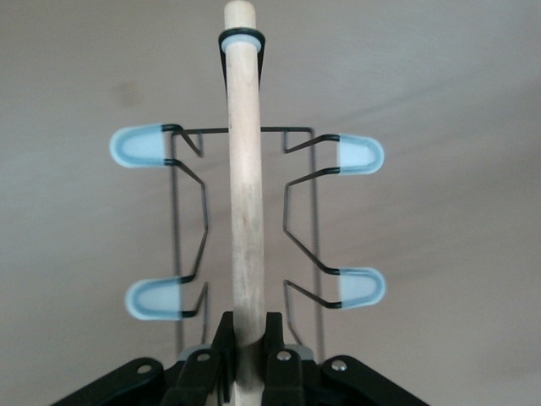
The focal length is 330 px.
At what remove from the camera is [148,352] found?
0.50 m

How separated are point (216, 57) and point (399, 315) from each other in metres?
0.45

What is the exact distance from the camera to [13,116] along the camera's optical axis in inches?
17.12

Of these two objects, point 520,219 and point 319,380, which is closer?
point 319,380

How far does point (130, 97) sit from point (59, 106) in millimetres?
96

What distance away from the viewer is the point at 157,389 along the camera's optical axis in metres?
0.11

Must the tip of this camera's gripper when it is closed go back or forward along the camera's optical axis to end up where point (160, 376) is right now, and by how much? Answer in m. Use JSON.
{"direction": "back", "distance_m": 0.054}

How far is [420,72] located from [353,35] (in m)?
0.10

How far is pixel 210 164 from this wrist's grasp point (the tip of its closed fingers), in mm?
319

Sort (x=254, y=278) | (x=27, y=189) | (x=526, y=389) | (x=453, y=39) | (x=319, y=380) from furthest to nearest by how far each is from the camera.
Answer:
(x=526, y=389)
(x=27, y=189)
(x=453, y=39)
(x=254, y=278)
(x=319, y=380)

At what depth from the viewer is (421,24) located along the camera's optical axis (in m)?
0.42

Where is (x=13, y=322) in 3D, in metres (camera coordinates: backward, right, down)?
(-0.491, -0.393, 0.175)

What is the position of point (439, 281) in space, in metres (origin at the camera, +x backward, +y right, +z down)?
(-0.485, 0.249, 0.111)

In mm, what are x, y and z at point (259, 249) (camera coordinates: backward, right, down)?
(-140, -6, 18)

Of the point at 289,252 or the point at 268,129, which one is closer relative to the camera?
the point at 268,129

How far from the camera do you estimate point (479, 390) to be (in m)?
0.52

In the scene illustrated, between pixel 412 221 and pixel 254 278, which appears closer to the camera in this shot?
pixel 254 278

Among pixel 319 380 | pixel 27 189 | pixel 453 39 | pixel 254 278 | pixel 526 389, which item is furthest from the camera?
pixel 526 389

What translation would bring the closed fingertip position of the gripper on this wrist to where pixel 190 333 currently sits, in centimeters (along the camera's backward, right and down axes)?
(-33.3, -11.5, 13.1)

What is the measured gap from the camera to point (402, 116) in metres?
0.44

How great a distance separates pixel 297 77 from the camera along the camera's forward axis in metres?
0.43

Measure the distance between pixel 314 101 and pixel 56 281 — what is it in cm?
45.3

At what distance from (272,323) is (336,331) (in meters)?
0.39

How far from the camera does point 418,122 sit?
1.448 feet

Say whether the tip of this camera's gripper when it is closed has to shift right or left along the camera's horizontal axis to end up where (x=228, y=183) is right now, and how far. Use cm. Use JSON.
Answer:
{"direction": "left", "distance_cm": 5.1}

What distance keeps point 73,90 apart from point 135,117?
0.284 feet

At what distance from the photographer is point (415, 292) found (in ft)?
1.60
